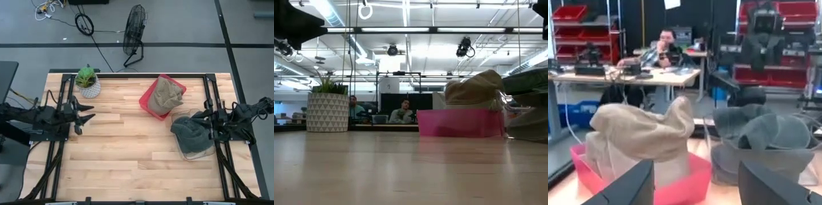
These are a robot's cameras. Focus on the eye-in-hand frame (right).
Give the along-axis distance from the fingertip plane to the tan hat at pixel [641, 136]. approximately 327 mm
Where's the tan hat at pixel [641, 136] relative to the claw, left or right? left
